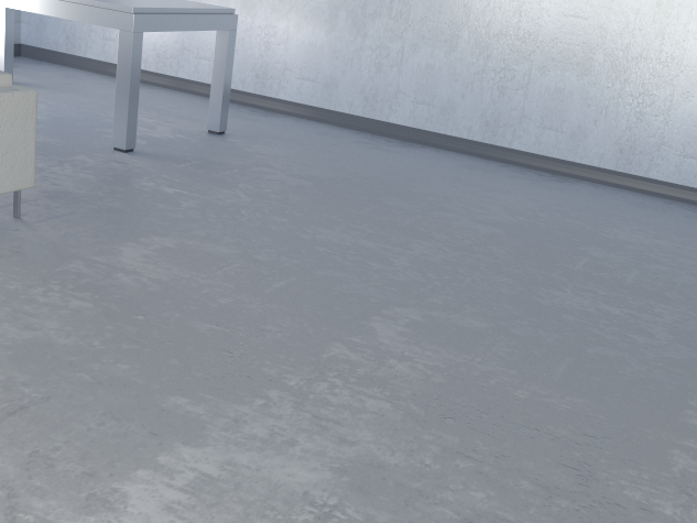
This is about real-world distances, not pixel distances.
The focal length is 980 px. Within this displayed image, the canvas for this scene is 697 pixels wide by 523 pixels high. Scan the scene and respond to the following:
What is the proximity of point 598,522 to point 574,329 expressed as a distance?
1.55 m

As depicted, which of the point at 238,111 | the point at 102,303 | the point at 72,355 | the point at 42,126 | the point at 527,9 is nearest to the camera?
the point at 72,355

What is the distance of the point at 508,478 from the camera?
2.77 m

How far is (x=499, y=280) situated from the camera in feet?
15.1

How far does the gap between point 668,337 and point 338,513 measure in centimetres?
221

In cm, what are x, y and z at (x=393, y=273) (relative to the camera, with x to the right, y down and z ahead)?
(20, 6, 445)

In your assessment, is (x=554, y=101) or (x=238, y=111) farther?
(x=238, y=111)

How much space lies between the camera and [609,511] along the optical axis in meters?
2.68

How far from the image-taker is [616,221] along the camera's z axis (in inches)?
240

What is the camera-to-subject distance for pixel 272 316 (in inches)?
146

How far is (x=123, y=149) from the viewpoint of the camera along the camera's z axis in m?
5.97

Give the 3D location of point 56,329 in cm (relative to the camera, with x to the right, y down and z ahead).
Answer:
(-100, 23, 329)

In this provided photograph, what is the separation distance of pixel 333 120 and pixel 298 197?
2565 mm

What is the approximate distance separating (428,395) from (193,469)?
0.97m

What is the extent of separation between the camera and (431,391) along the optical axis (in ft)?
10.7

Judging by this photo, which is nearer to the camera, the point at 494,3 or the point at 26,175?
the point at 26,175

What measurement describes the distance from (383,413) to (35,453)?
42.6 inches

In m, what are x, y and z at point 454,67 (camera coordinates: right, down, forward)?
(0.79, -1.45, 7.48)

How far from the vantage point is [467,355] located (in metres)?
3.63

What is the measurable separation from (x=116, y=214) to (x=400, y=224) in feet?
5.00

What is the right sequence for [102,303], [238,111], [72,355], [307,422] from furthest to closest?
1. [238,111]
2. [102,303]
3. [72,355]
4. [307,422]

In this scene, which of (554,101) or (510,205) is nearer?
(510,205)

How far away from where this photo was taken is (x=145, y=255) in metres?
4.18
